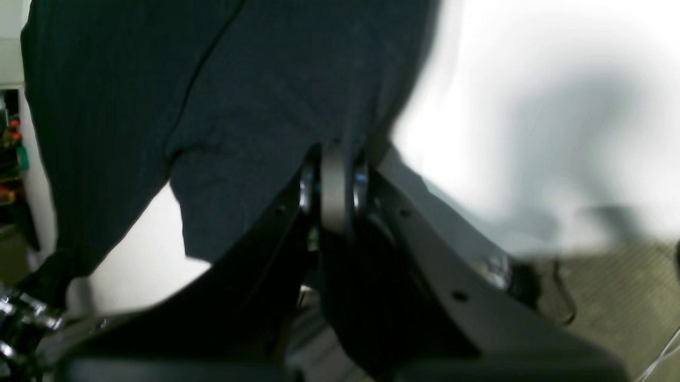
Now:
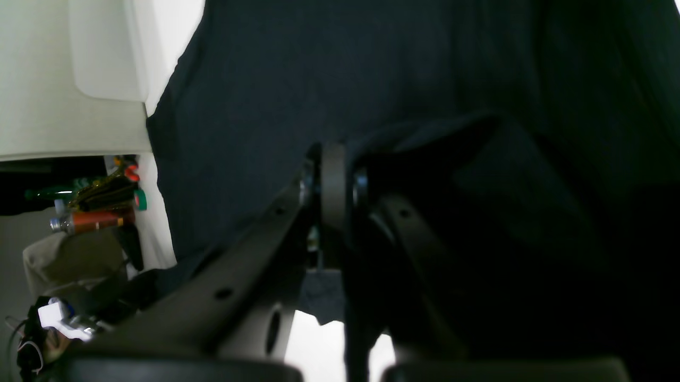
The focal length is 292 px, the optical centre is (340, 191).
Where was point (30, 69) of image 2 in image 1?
out of view
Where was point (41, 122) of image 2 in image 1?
out of view
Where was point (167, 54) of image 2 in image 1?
out of view
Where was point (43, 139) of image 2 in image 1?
out of view
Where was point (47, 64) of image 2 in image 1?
out of view
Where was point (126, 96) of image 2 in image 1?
out of view
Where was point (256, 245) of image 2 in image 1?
on the gripper
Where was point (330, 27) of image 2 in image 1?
out of view
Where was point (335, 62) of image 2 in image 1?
out of view
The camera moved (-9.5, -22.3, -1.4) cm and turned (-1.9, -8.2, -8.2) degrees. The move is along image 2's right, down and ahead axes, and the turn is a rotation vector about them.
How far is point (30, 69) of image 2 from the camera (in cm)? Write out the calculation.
In image 1: out of view, so can't triangulate
Depth ≈ 47.7 cm
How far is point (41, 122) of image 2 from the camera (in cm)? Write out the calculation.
In image 1: out of view, so can't triangulate
Depth ≈ 48.4 cm
